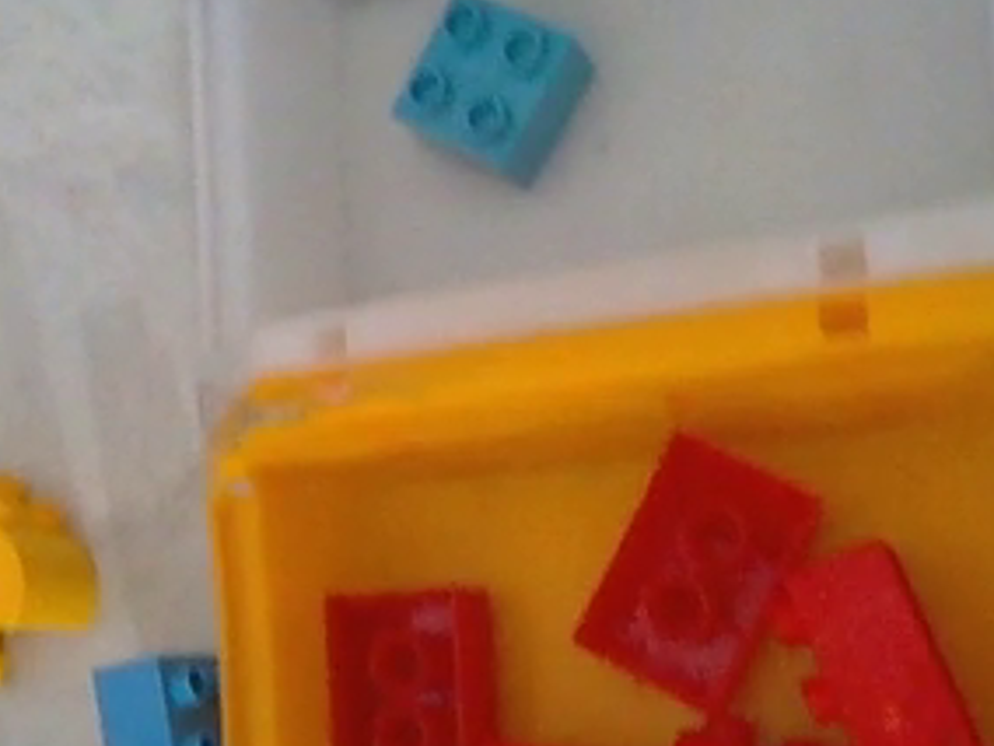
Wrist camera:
**Judging by the image, how wide do you think the small blue brick at pixel (495, 85) is? Tell me briefly.**
3.5 cm wide.

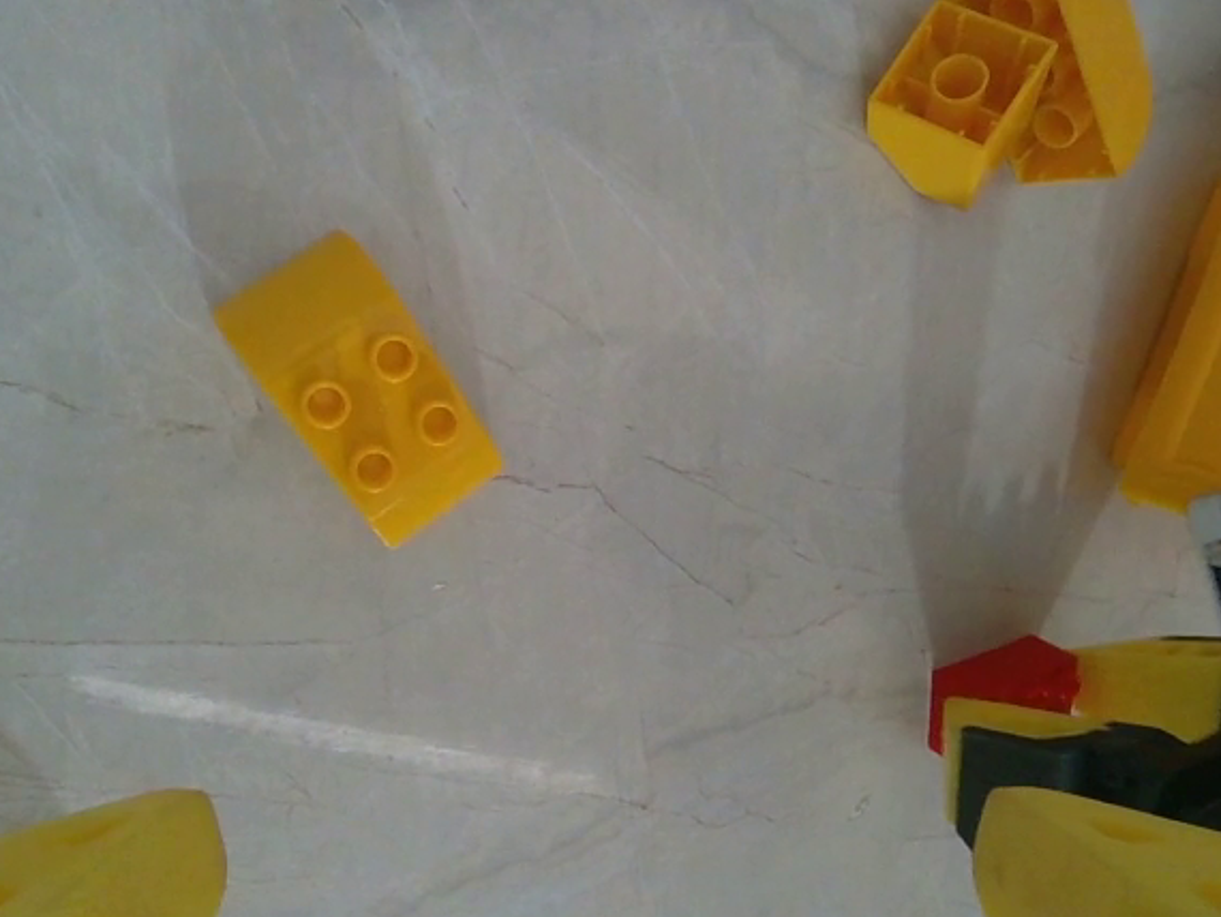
**Judging by the image, how wide do you think the small yellow lego at pixel (326, 335) is? Tell me briefly.**
3.1 cm wide.

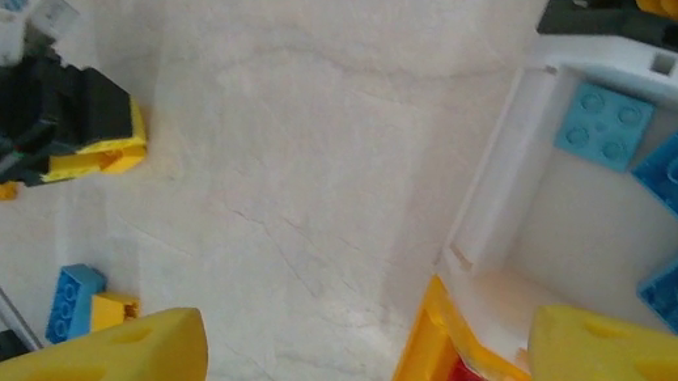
**Judging by the image, how wide do you think the blue lego at pixel (604, 125) is? Tell me briefly.**
3.1 cm wide.

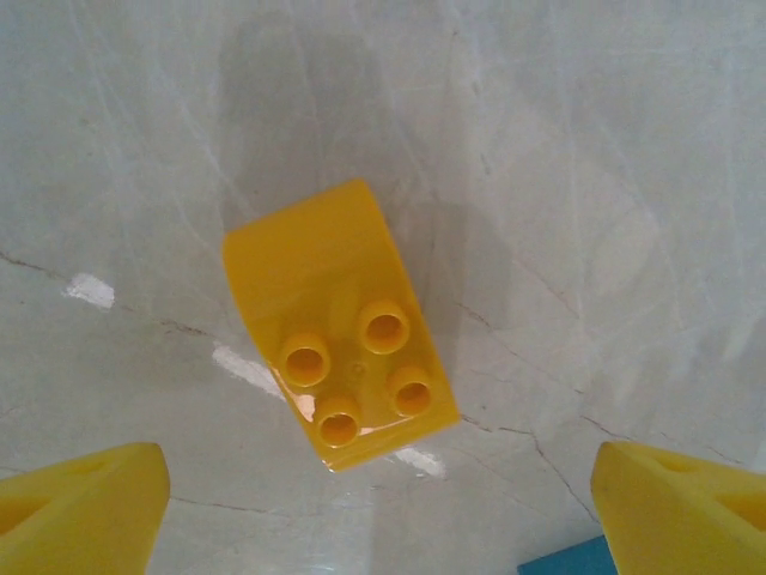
**Judging by the image, how wide do you think the yellow studded plastic brick at pixel (328, 306) is? Tell me briefly.**
3.0 cm wide.

